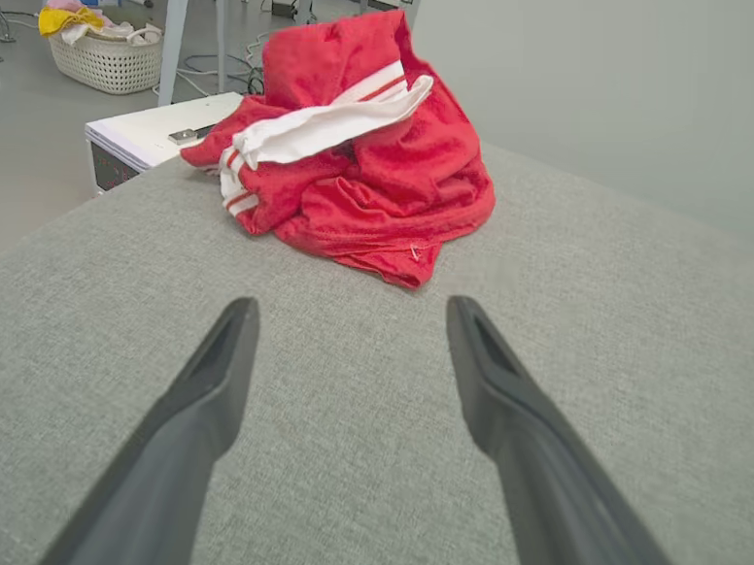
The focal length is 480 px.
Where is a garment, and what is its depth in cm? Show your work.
Pixel: (342, 153)
Endpoints: (276, 234), (434, 71)
Apparent size = √((434 − 276)² + (234 − 71)²) = 227 px
Physical size ≈ 13.9 cm
Distance from the camera = focal length × physical size / apparent size = 480 × 13.9 / 227 = 29.4 cm
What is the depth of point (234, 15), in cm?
214.0
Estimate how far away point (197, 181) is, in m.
0.344
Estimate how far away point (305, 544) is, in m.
0.175
